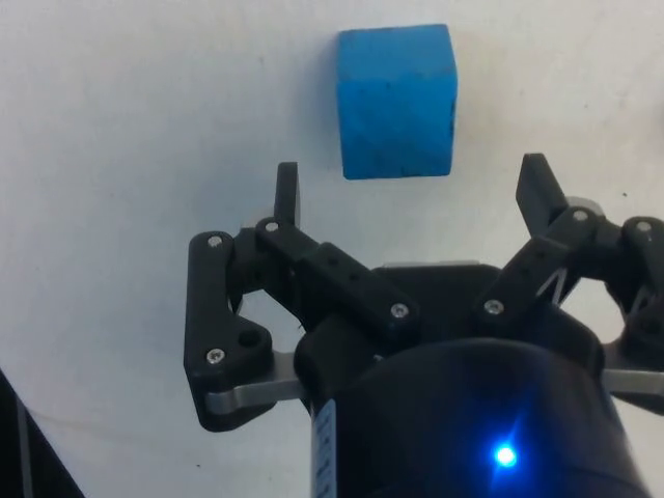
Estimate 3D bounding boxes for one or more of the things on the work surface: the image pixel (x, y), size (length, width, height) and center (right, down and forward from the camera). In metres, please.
1. blue cube: [396, 87]; [0.048, 0.048, 0.054]; [0.029, -0.068, 0.288] m

